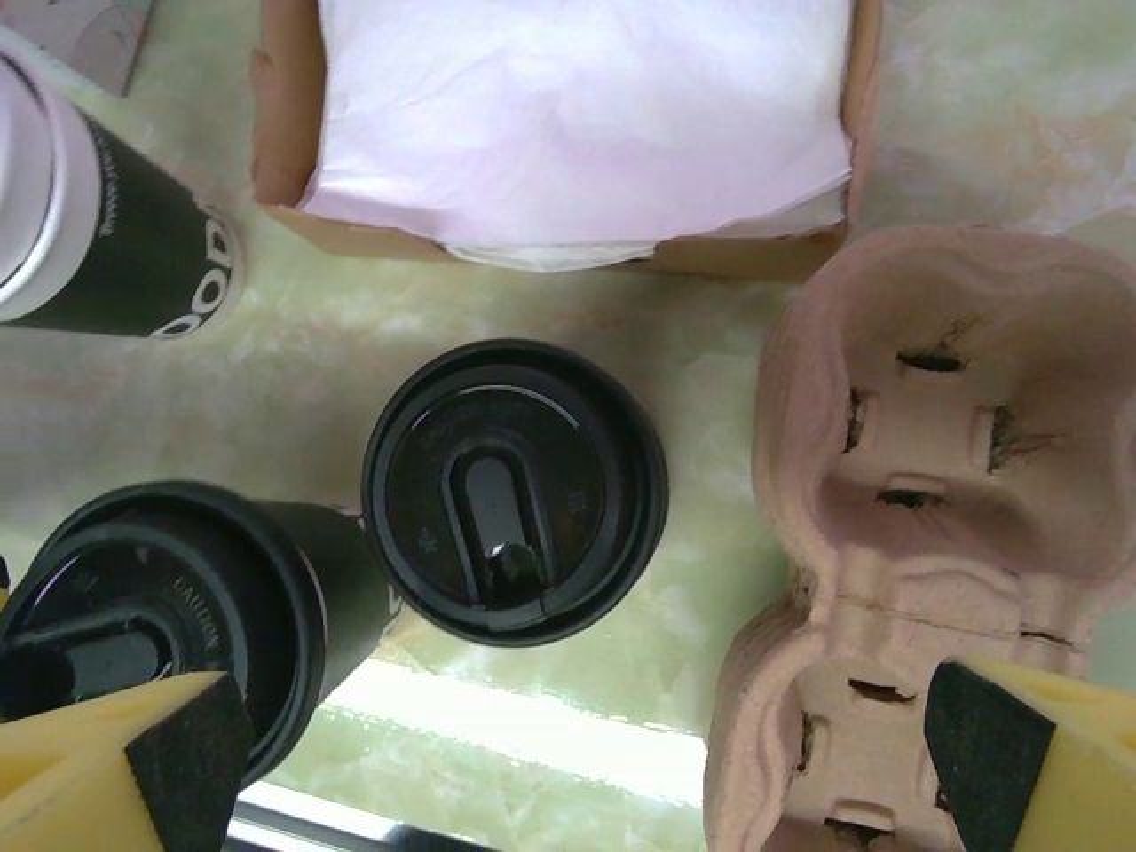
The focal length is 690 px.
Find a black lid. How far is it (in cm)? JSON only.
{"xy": [515, 471], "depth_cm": 18.6}
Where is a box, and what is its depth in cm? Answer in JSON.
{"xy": [290, 63], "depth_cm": 25.7}
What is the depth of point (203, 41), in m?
0.31
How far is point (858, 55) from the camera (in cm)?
24.6
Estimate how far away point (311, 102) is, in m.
0.27
